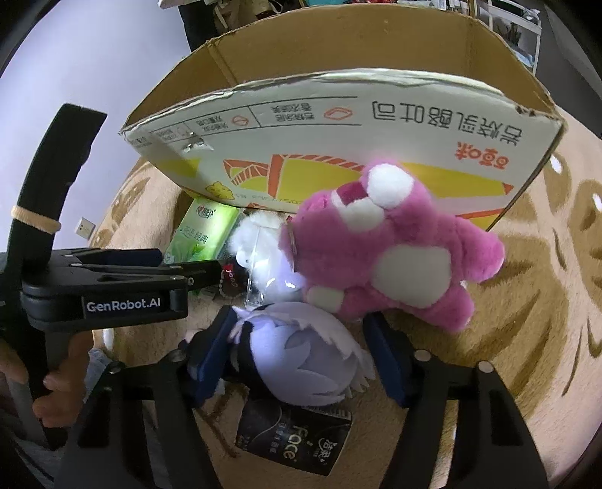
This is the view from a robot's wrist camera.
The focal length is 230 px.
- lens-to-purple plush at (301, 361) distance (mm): 76
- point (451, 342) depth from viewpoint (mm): 114
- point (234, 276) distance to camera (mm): 145
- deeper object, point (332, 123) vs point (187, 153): point (187, 153)
